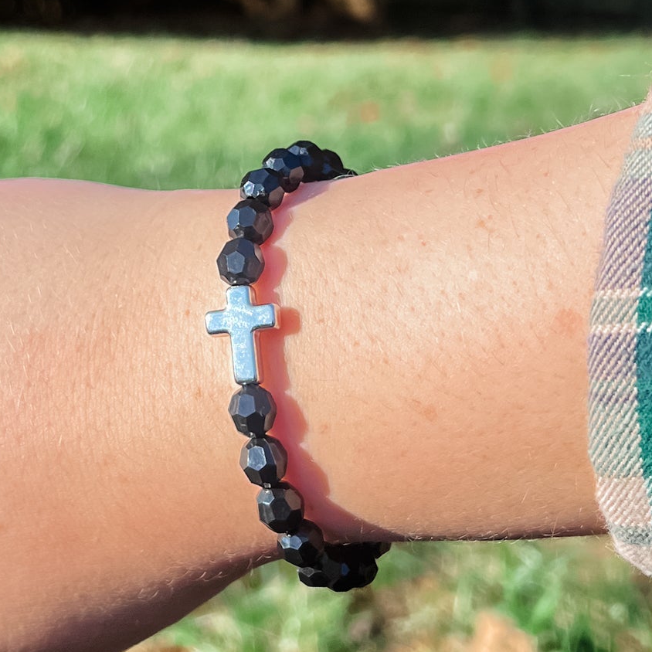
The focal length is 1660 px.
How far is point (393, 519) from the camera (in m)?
0.264
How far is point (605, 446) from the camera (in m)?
0.237
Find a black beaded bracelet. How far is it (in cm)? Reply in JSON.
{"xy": [246, 371], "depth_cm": 25.7}
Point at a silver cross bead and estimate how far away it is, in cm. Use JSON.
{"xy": [242, 330], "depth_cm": 25.9}
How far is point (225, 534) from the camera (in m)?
0.270
